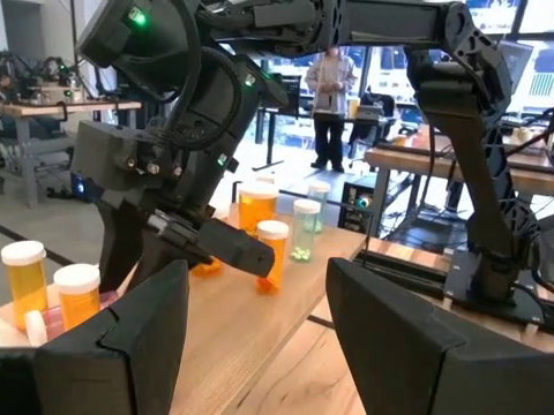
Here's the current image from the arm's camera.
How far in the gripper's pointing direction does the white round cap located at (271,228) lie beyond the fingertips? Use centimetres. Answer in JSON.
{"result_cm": 19.5}
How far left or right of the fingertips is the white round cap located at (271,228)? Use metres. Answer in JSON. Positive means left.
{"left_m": -0.030}
